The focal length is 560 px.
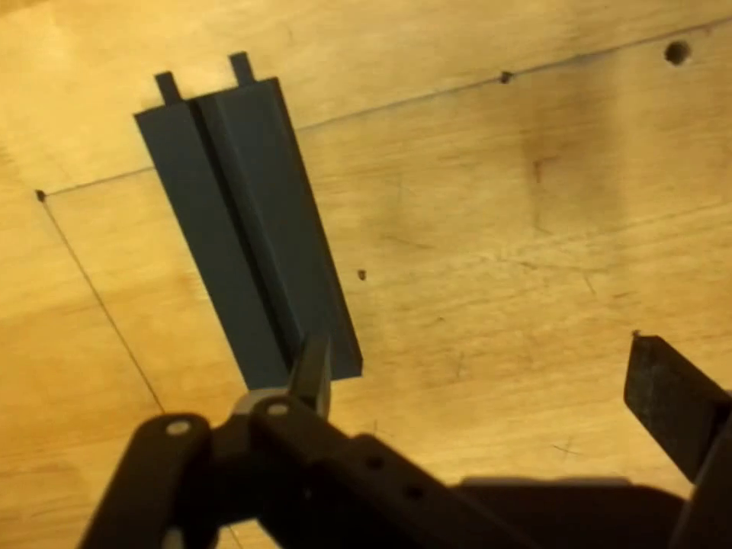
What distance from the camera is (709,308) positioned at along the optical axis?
0.907ft

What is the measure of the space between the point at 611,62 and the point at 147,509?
23.5 centimetres

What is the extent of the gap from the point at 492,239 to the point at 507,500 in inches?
8.02

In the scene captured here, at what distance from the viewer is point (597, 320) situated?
285 mm

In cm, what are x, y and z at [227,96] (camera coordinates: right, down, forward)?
(-6.0, -7.8, 24.5)

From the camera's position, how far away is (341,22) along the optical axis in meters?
0.235

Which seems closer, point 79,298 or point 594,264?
point 594,264

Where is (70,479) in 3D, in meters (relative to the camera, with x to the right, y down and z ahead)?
(-0.194, 0.135, 0.370)

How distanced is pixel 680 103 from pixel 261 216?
190 mm

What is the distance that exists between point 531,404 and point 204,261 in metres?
0.192

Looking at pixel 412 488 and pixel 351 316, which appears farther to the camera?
pixel 351 316

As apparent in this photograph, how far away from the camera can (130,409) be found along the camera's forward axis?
0.338 metres

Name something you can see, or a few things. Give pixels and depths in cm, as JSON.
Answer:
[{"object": "paired bars", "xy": [280, 228], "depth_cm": 26.5}]

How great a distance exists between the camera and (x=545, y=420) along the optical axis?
315 millimetres

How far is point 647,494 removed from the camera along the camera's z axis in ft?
0.301

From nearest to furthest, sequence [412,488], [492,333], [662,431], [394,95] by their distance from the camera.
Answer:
[412,488] < [662,431] < [394,95] < [492,333]

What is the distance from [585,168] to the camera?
0.826 feet

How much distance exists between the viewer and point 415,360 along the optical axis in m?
0.305
